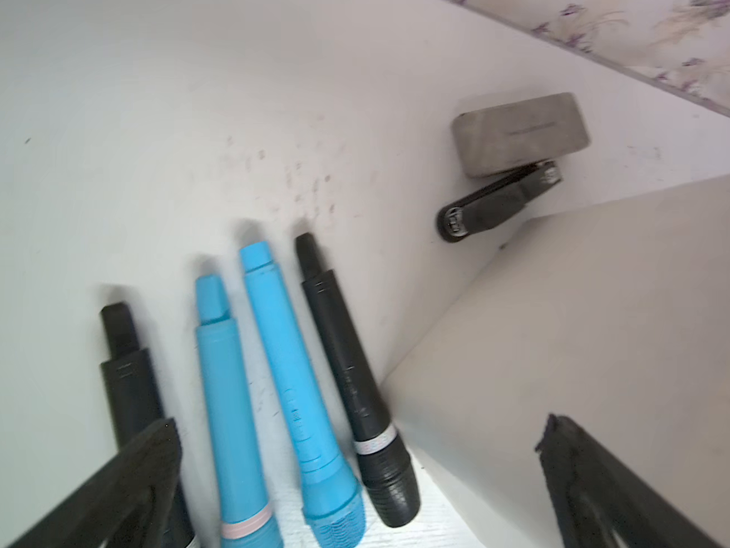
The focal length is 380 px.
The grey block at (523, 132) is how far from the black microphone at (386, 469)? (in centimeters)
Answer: 33.7
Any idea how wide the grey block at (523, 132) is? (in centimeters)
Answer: 6.4
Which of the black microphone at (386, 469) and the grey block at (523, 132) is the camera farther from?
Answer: grey block
